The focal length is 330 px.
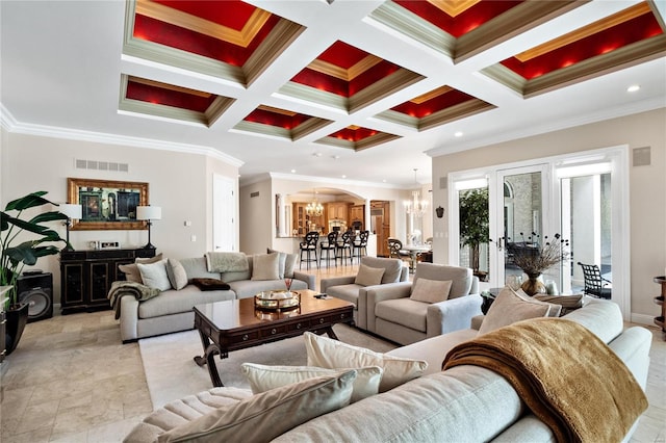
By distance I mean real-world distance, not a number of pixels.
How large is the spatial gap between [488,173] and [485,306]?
307 cm

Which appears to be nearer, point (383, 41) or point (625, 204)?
point (383, 41)

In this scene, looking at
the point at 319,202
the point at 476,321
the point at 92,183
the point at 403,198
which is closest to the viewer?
the point at 476,321

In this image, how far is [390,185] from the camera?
1165 centimetres

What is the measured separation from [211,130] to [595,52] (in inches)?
193

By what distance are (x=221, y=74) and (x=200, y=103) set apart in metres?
1.60

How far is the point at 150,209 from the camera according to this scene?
5.29 metres

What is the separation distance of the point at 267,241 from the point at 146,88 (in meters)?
5.54

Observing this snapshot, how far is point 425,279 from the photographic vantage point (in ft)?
12.4

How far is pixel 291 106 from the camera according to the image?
418 cm

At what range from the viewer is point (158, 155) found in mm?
5797

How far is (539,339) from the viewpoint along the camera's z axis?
1.22 m

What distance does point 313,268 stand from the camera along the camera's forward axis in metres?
9.92

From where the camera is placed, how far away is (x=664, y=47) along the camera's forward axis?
116 inches

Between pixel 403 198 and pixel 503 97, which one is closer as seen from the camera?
pixel 503 97

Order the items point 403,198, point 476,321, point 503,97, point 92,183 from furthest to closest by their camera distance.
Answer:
point 403,198 → point 92,183 → point 503,97 → point 476,321

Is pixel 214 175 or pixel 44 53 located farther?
pixel 214 175

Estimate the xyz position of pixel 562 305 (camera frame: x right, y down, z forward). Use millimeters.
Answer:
(1535, 560, 2209)

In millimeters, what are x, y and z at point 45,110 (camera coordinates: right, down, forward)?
(-3682, -1418, 4227)

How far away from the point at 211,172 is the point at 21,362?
4098 millimetres

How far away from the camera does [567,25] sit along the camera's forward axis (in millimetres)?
2564

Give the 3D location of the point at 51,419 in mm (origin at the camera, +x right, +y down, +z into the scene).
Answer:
(-1893, 1333, 2221)

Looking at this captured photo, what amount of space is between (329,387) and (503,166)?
18.3 feet
